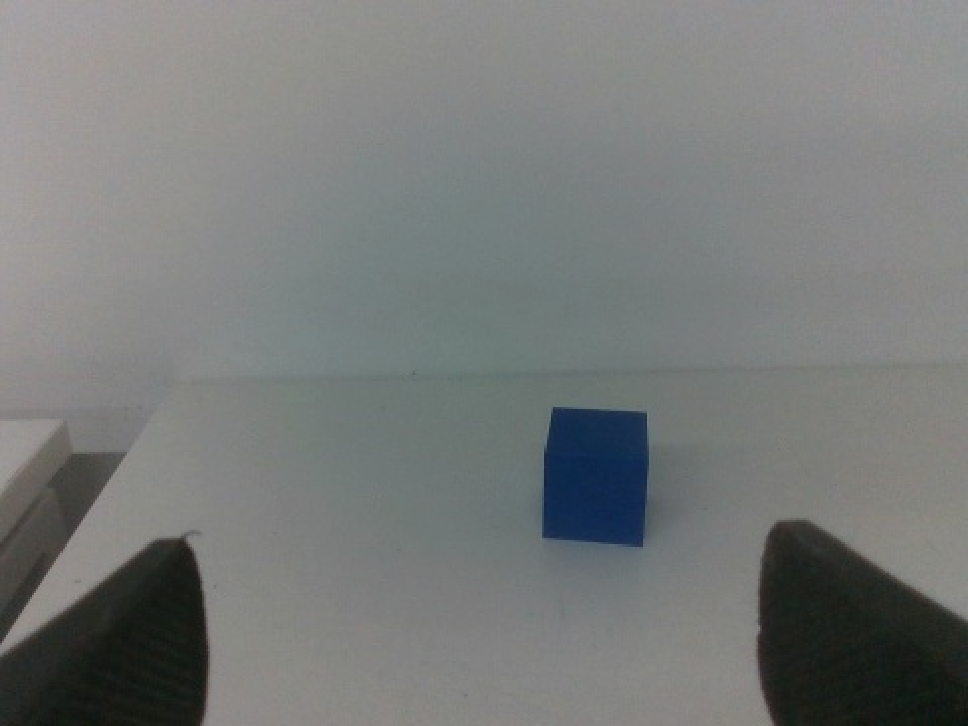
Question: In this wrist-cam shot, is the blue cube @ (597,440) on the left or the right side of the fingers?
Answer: right

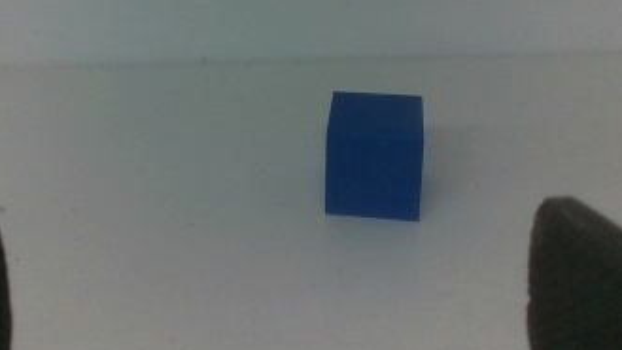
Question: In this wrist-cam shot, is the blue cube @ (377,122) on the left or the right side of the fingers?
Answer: right

